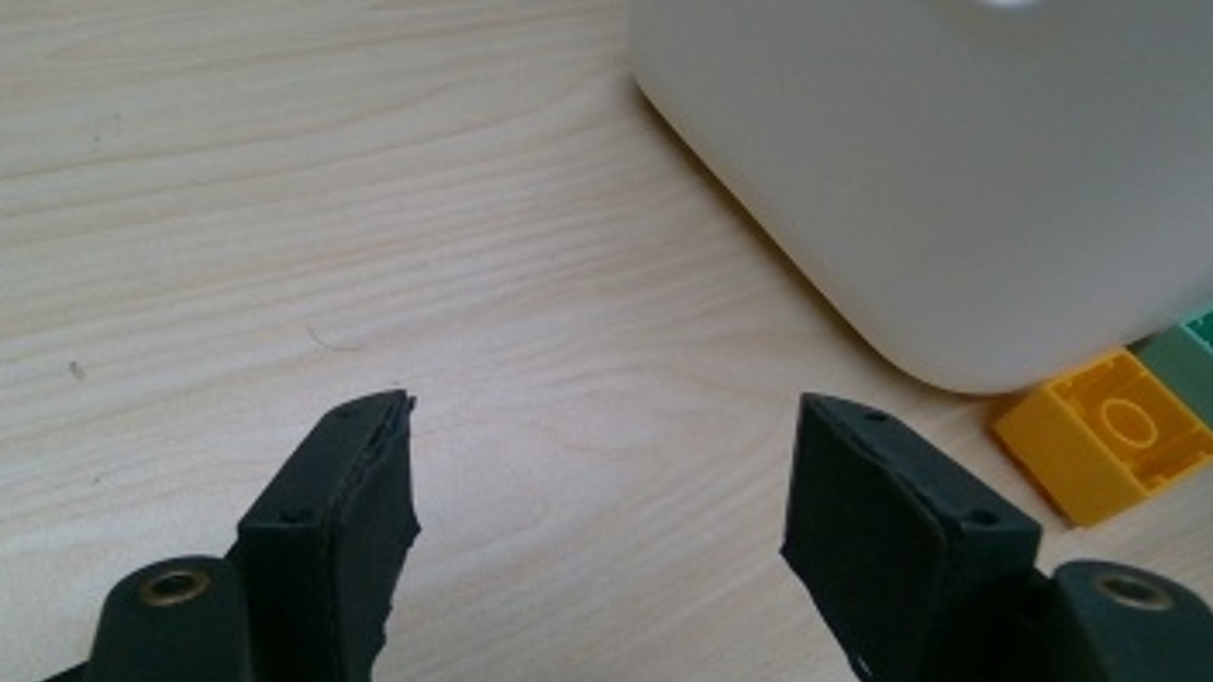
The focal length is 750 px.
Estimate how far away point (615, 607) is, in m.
0.153
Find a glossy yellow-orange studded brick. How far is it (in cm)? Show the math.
Position in the image: (1101, 432)
Edge pixels: (1048, 490), (1165, 389)
Size in pixels = sqrt((1165 - 1048)**2 + (490 - 389)**2) = 155 px
Actual size ~ 3.7 cm
Distance = focal length * actual size / size in pixels = 750 * 3.7 / 155 = 17.9 cm
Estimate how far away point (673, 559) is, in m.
0.161
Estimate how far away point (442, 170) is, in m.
0.216
